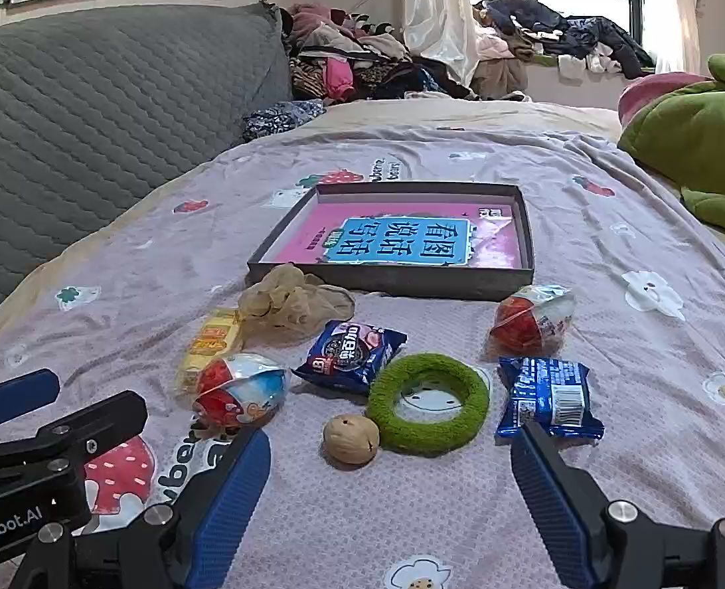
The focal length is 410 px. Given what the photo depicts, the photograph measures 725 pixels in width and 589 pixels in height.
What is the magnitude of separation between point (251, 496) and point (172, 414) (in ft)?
0.74

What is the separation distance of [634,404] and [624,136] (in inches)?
27.59

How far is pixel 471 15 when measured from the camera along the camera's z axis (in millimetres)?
2052

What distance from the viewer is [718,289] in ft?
1.05

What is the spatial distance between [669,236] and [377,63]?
70.28 inches

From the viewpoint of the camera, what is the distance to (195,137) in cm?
110.0

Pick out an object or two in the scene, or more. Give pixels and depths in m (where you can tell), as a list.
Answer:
- yellow snack pack (212, 347): 0.326 m
- walnut (350, 439): 0.220 m
- shallow dark box (397, 281): 0.394 m
- lilac strawberry-print sheet (629, 489): 0.179 m
- beige scrunchie (291, 297): 0.337 m
- green fuzzy ring (429, 410)

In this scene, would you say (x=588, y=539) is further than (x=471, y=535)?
No

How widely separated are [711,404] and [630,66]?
114.06 inches

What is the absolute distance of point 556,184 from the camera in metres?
0.59

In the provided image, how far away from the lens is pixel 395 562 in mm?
172

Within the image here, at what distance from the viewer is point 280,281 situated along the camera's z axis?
0.34 metres

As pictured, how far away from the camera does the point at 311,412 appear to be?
271mm

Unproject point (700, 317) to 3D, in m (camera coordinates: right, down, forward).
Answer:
(0.321, 0.016, 0.290)

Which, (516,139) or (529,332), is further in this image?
(516,139)

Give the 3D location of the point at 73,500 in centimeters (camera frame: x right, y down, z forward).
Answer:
(-8.2, 5.4, 8.1)

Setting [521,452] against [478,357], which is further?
[478,357]

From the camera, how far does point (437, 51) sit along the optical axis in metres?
2.05
